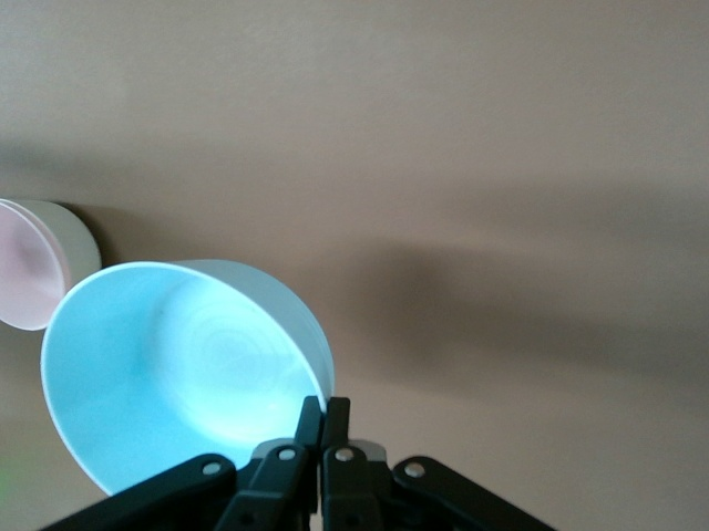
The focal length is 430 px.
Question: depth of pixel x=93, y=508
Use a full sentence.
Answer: In camera coordinates, pixel x=93, y=508 has a depth of 9.5 cm.

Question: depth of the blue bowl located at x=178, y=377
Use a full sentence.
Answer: In camera coordinates, the blue bowl located at x=178, y=377 has a depth of 20.3 cm.

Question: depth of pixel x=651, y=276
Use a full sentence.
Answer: In camera coordinates, pixel x=651, y=276 has a depth of 28.3 cm.

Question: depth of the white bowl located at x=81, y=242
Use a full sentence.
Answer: In camera coordinates, the white bowl located at x=81, y=242 has a depth of 37.7 cm.

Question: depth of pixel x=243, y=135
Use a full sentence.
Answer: In camera coordinates, pixel x=243, y=135 has a depth of 32.7 cm.

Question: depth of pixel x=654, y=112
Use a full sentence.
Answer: In camera coordinates, pixel x=654, y=112 has a depth of 25.4 cm.

